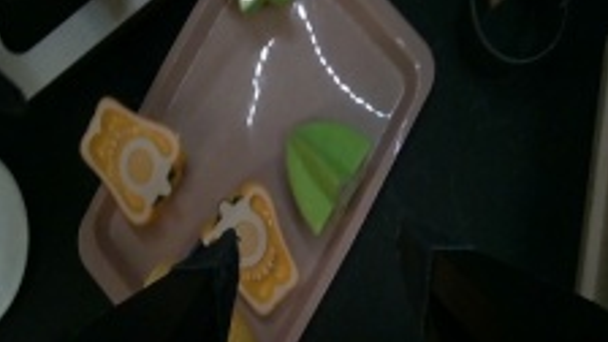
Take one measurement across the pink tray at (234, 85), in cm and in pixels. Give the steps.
Physical size ≈ 15.1 cm
Edge pixels: (141, 106), (362, 222)
Size in pixels = √((362 − 141)² + (222 − 106)²) = 250 px
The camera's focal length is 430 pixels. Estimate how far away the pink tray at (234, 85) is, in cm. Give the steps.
Depth = focal length × physical size / size in pixels = 430 × 15.1 / 250 = 26.0 cm
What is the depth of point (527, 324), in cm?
8.1
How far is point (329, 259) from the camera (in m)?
0.266
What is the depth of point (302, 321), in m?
0.266
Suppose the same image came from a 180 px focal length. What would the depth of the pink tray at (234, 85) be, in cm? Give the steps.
Depth = focal length × physical size / size in pixels = 180 × 15.1 / 250 = 10.9 cm
